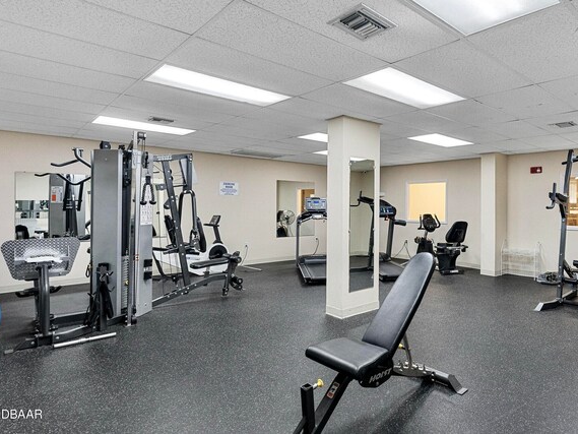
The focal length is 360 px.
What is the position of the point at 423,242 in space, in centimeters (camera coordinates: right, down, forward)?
(265, 50, 710)

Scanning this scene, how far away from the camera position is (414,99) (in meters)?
3.59

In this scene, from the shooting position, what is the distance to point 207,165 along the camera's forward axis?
7.19 metres

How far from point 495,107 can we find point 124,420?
4.24 m

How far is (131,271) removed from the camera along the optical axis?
12.9ft

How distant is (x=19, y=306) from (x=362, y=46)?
16.4 feet

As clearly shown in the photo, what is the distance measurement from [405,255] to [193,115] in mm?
6686

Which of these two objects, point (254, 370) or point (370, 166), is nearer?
point (254, 370)

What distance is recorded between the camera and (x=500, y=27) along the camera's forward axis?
2108 millimetres

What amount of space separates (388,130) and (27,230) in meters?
5.43

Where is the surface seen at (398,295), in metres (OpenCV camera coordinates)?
(0.70, 0.50, 2.30)

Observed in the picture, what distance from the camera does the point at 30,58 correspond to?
8.42 ft

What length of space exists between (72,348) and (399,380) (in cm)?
286

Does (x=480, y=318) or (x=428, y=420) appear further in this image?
(x=480, y=318)

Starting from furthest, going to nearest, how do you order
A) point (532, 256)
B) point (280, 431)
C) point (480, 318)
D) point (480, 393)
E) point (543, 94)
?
1. point (532, 256)
2. point (480, 318)
3. point (543, 94)
4. point (480, 393)
5. point (280, 431)

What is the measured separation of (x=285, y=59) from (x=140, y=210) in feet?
7.84

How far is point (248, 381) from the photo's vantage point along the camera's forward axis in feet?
8.70

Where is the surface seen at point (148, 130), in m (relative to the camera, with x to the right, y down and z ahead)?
(-2.00, -1.23, 5.08)

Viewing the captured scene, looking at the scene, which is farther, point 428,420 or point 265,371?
point 265,371

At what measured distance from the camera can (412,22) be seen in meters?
2.05

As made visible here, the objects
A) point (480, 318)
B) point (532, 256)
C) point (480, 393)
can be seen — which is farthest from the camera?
point (532, 256)

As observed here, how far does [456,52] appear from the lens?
2.45m

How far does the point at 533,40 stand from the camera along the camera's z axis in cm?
225
